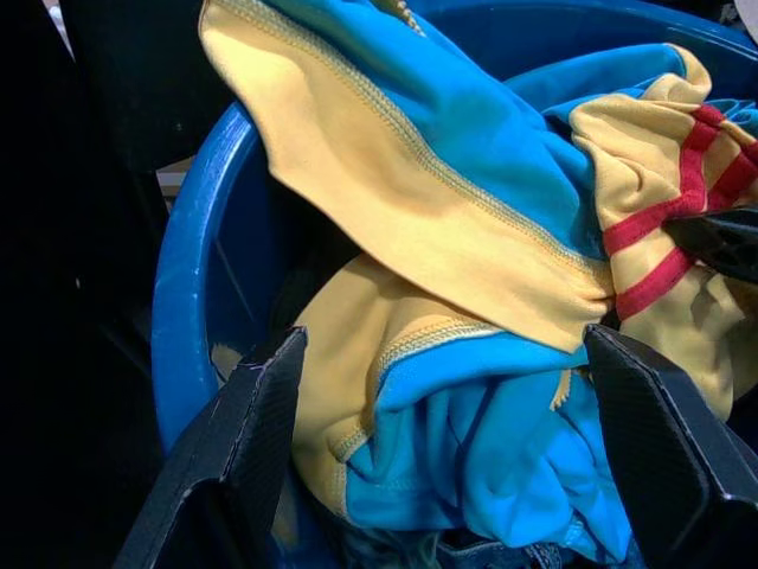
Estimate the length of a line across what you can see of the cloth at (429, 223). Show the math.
True span ≈ 19.5 cm
Edges: (384, 529), (456, 47)
Span in pixels = sqrt((456 - 384)^2 + (529 - 47)^2) = 487 px
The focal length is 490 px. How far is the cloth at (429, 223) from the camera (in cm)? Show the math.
Distance = focal length * true span / span in pixels = 490 * 19.5 / 487 = 19.6 cm
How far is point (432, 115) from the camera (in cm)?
17.5
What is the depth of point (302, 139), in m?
0.159
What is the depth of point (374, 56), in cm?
16.5
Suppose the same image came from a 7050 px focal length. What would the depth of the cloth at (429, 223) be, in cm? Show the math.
Distance = focal length * true span / span in pixels = 7050 * 19.5 / 487 = 282.3 cm
